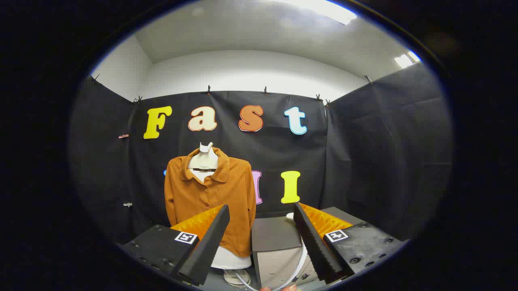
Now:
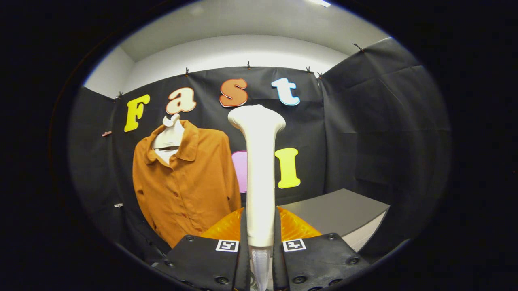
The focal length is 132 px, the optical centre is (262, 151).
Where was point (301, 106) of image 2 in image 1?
[307, 134]
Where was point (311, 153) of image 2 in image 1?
[311, 175]
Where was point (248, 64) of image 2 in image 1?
[265, 89]
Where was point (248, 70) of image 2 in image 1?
[264, 97]
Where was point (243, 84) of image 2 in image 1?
[260, 111]
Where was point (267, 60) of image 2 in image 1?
[282, 86]
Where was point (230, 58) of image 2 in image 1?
[249, 81]
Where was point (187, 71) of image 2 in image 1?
[209, 89]
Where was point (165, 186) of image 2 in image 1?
[198, 198]
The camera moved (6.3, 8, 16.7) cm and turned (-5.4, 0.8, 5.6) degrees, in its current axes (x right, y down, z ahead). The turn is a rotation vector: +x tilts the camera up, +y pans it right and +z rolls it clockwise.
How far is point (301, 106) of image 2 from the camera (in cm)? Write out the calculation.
Match in image 1: (307, 134)
Lens distortion: too large to triangulate
Depth by eye ≈ 90.9 cm
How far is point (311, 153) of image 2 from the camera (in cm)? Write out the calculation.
Match in image 1: (311, 175)
Lens distortion: too large to triangulate
Depth by eye ≈ 92.3 cm
